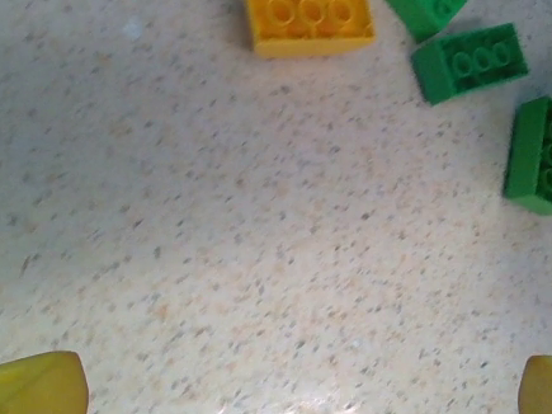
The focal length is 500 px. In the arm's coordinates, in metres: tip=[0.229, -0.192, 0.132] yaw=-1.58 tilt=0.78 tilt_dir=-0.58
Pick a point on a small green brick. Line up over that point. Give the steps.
Small green brick: at (546, 127)
Going straight down, the gripper lands at: (160, 327)
Error right in the picture ≈ 0.215 m
Error up in the picture ≈ 0.110 m
Picture right, in the arm's axes = (cos(yaw), sin(yaw)) = (cos(-1.58), sin(-1.58)) = (-0.009, -1.000)
Picture up, in the arm's axes = (-sin(yaw), cos(yaw)) = (1.000, -0.009)
Move = error right × picture right + error up × picture up = 0.215 × (-0.009, -1.000) + 0.110 × (1.000, -0.009) = (0.108, -0.216) m
Target = tip + move = (0.229, -0.192) + (0.108, -0.216) = (0.337, -0.408) m
Distance to move = √(0.108² + (-0.216)²) = 0.241 m
Lined up before the move (within 0.02 m)? 0.241 ≥ 0.02, so no
